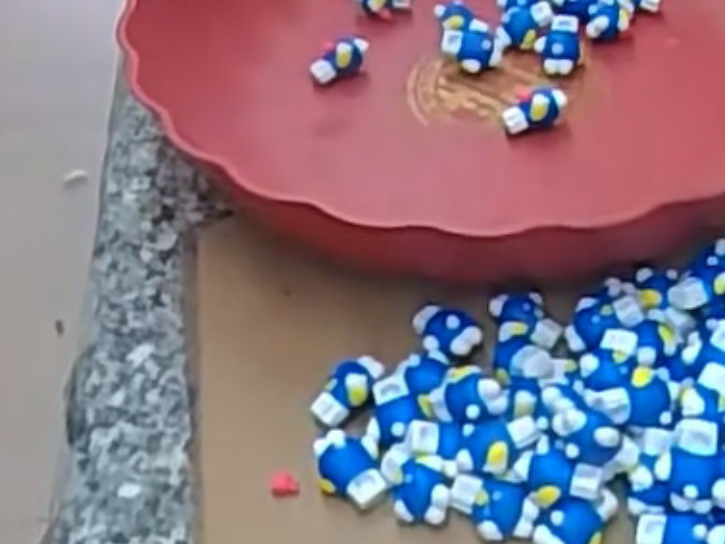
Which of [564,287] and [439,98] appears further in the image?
[439,98]

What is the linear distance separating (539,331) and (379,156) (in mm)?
111

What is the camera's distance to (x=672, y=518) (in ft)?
0.986

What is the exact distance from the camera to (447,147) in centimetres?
42.7

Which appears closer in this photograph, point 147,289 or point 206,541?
point 206,541

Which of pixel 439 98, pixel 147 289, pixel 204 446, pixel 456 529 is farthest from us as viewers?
pixel 439 98

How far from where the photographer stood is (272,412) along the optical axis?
1.148ft

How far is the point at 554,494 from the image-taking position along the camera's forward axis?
0.307m

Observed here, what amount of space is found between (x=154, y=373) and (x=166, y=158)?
0.093 meters

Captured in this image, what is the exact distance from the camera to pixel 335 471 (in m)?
0.327

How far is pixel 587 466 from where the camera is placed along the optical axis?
0.999 ft

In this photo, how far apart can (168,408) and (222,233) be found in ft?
0.222

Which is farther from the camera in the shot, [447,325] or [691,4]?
[691,4]

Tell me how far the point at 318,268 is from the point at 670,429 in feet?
0.401

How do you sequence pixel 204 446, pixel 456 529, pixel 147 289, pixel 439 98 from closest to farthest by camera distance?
pixel 456 529
pixel 204 446
pixel 147 289
pixel 439 98

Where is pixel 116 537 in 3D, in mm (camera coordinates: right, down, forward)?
(-64, 69, 334)

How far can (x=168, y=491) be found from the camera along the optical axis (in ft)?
1.120

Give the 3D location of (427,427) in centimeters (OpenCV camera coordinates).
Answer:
(1.7, 4.0, 32.5)

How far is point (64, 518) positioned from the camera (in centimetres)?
33.9

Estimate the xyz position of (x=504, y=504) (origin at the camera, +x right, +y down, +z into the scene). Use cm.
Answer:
(3.6, 5.8, 31.0)

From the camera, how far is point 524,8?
1.466 feet

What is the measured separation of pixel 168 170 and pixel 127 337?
74 mm

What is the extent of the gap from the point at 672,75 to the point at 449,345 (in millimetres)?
160
